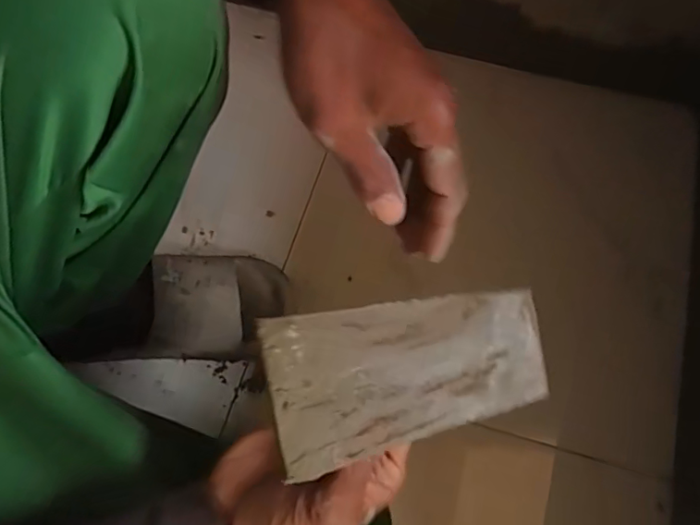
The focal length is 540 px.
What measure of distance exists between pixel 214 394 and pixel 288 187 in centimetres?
26.9

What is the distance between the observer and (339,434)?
0.871 feet

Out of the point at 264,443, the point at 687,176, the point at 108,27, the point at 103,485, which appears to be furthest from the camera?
the point at 687,176

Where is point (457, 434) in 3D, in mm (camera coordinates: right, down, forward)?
(124, 200, 613)

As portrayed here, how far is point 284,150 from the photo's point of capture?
0.687 m

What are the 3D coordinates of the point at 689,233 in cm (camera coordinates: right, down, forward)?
(40.9, -3.5, 62.3)

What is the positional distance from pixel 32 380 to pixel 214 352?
216 millimetres

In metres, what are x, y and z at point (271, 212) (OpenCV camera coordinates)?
(-0.099, -0.064, 0.684)

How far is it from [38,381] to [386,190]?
277 millimetres

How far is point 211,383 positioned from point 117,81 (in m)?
0.409

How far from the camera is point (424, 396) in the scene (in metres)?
0.279

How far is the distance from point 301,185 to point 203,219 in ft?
0.423

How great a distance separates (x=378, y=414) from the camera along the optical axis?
0.272 meters

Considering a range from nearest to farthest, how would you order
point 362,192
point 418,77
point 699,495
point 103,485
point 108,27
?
point 108,27, point 418,77, point 362,192, point 103,485, point 699,495

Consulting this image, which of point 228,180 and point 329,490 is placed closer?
point 329,490

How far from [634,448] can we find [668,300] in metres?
0.180

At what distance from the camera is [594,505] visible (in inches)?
22.28

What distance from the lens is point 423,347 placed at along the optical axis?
281mm

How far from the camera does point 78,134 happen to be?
0.893 feet

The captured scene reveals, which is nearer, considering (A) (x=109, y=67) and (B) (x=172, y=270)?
(A) (x=109, y=67)

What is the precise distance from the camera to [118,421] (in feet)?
1.298

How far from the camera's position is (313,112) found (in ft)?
0.877

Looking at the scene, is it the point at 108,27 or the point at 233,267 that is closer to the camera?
the point at 108,27
